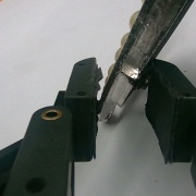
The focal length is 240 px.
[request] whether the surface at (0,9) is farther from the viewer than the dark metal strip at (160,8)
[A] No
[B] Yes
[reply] [B]
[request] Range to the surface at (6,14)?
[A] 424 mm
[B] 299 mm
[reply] [B]
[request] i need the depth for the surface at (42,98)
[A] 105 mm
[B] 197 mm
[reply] [B]
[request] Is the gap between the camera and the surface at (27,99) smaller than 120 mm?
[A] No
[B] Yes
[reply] [A]
